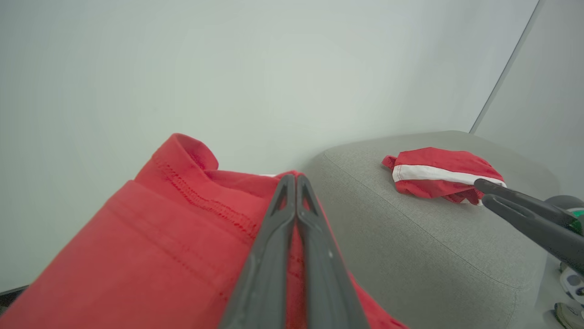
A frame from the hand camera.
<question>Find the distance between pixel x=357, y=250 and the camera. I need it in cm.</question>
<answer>52.4 centimeters, roughly.</answer>
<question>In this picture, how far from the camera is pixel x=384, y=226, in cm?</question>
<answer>It's about 47.2 centimeters away.</answer>
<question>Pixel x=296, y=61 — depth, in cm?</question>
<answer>53.1 centimeters from the camera.</answer>
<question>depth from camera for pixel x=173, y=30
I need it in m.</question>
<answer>Somewhere near 0.374 meters.</answer>
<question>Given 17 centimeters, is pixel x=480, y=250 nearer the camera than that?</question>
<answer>No</answer>
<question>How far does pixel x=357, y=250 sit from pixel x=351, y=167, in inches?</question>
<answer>roughly 8.0 inches</answer>
